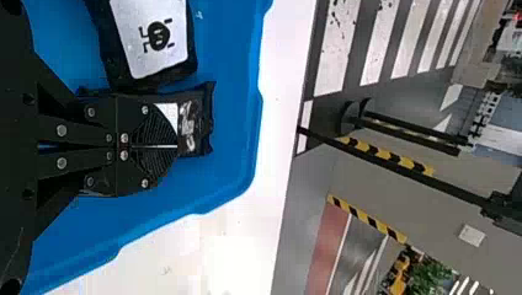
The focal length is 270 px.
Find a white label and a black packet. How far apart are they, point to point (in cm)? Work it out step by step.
White label: at (150, 21), depth ≈ 20.4 cm
Black packet: at (145, 47), depth ≈ 21.4 cm
Offset in the image plane ≈ 1.8 cm
Depth offset = 21.4 - 20.4 = 1.0 cm
Straight-line distance = sqrt(offset in the image plane^2 + depth offset^2) = sqrt(1.8^2 + 1.0^2) = 2.1 cm
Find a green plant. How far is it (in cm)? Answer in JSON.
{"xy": [430, 273], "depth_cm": 876.2}
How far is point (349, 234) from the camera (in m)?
3.88
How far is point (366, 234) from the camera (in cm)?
464.7
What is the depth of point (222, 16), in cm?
26.1
